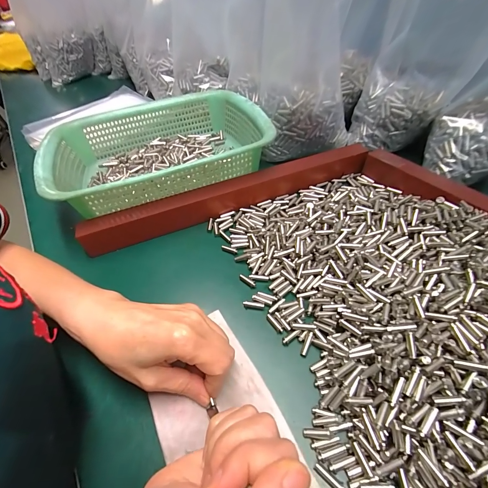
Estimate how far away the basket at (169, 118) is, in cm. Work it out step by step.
Opposite edges: (35, 186), (270, 120)
Actual size ≈ 36.0 cm
Apparent size = √((270 − 35)² + (186 − 120)²) = 244 px
Focal length ≈ 260 px
Distance from the camera = focal length × actual size / apparent size = 260 × 36.0 / 244 = 38.4 cm
